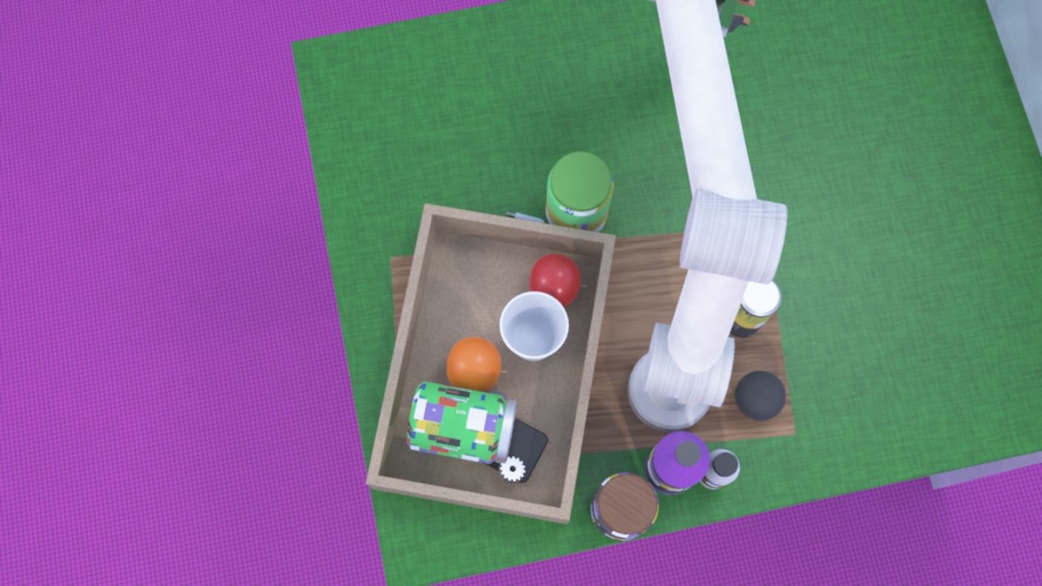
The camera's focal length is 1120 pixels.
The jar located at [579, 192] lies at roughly 146 cm from the camera.
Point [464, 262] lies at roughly 157 cm from the camera.
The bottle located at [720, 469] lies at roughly 140 cm from the camera.
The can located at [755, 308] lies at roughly 141 cm from the camera.
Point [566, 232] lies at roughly 150 cm from the camera.
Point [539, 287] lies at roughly 149 cm from the camera.
